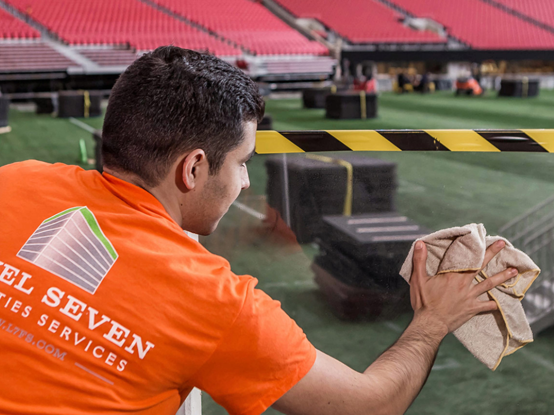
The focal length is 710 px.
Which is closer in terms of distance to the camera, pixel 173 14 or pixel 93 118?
pixel 93 118

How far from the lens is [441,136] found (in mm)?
2210

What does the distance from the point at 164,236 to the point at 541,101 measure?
2475 cm

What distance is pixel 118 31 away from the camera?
29.0m

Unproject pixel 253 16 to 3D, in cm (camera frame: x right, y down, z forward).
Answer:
(-118, -934, 3451)

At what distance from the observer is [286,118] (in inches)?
764

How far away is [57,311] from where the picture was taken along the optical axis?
1.26 metres

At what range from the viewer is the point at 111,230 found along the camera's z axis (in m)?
1.35

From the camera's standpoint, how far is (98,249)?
131cm

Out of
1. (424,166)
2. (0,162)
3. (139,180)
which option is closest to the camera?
(139,180)

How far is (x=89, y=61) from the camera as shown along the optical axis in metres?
26.2

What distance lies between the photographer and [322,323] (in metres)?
2.53

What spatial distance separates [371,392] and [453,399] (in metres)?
1.91

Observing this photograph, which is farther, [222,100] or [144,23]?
[144,23]

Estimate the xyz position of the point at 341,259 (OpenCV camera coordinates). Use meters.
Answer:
(0.21, 0.17, 2.33)

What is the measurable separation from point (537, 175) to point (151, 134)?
2773 mm

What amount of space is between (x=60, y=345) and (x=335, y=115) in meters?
17.6

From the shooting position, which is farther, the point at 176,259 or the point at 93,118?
the point at 93,118

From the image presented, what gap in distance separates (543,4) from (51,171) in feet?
139

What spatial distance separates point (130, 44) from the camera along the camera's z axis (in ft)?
91.7

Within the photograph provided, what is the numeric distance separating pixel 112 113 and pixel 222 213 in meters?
0.33

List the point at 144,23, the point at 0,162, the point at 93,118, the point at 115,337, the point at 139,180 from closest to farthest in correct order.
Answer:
the point at 115,337
the point at 139,180
the point at 0,162
the point at 93,118
the point at 144,23

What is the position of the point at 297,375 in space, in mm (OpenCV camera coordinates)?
(38, 321, 1356)
